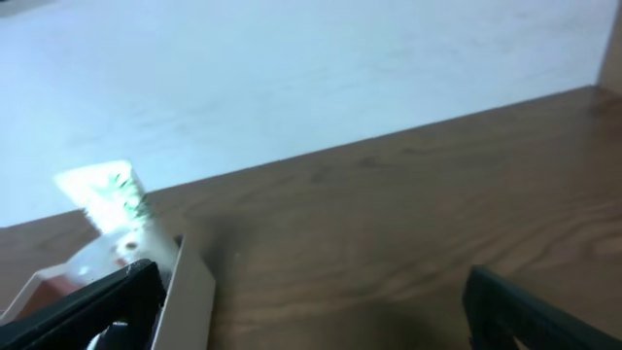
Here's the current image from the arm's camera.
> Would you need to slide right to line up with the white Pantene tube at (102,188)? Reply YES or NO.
NO.
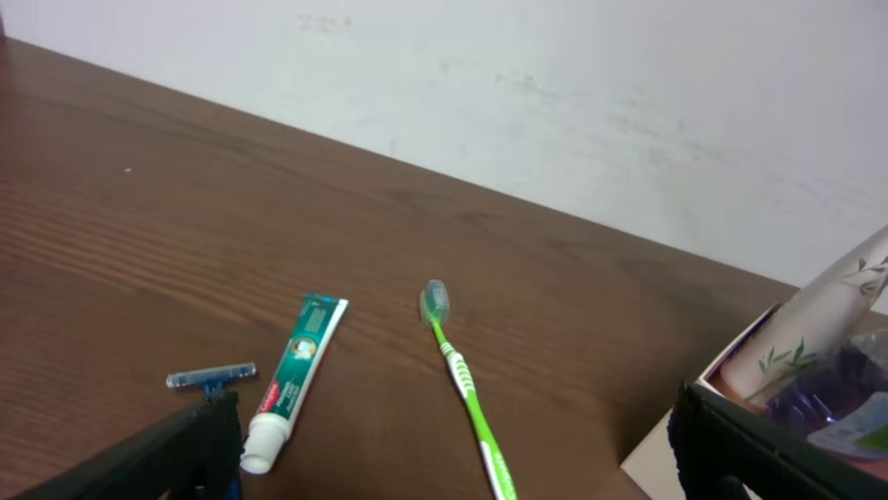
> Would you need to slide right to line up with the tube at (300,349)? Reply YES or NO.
NO.
